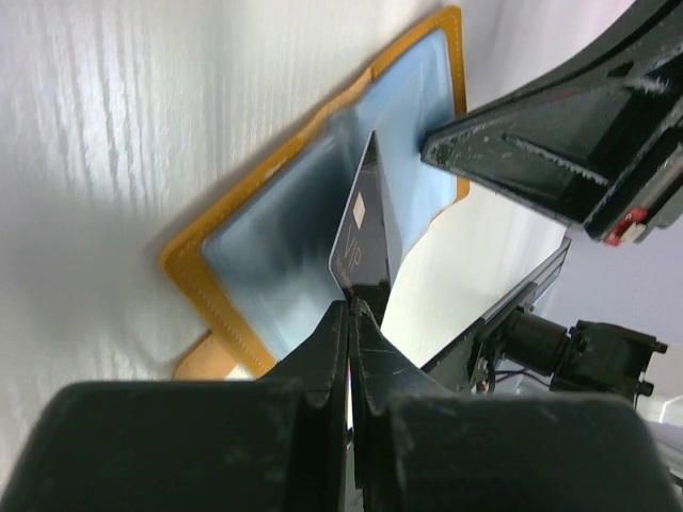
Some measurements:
Is distance camera to the point at (538,357) smaller than 30 centimeters? (Y/N) N.
What is the distance between the camera and the point at (349,138)? A rough figure will do. 15 centimeters.
If you measured straight from the point at (88,352) to the point at (159,168) with a ruler, what would you get? A rough figure will do. 5 centimeters.
